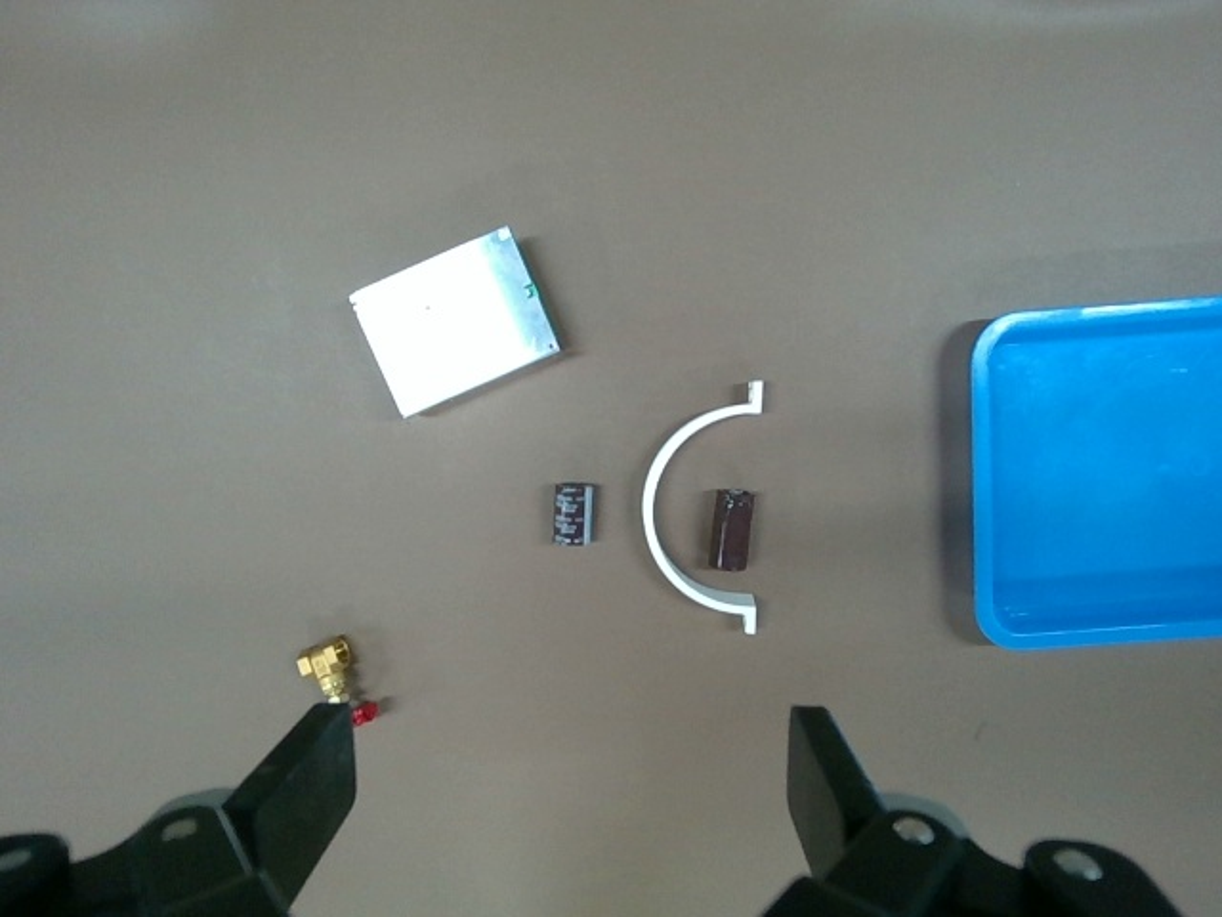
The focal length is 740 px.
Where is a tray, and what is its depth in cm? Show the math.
Position in the image: (1096, 402)
Endpoints: (1096, 308), (1096, 642)
Size in pixels = 642 − 308 = 334 px
Real size ≈ 25.8 cm
Depth = focal length × real size / size in pixels = 740 × 25.8 / 334 = 57.2 cm
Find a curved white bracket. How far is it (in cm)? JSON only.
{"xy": [732, 602], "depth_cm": 58.7}
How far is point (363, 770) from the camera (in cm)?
63.2
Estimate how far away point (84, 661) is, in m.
0.622
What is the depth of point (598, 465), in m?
0.598
